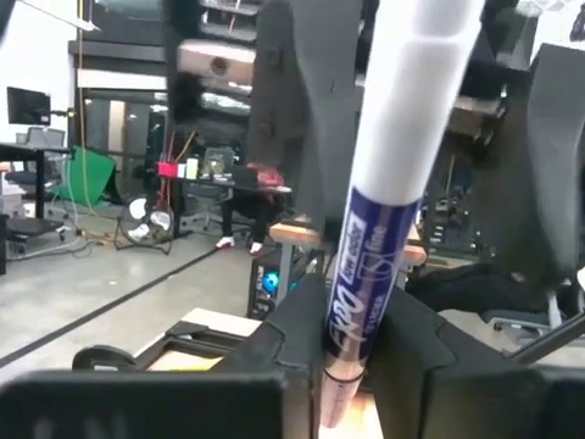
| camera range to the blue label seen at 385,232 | 6.0 cm |
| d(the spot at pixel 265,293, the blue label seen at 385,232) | 257.1 cm |
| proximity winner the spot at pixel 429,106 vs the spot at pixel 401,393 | The spot at pixel 429,106 |
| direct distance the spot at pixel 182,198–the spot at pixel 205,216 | 50.4 cm |
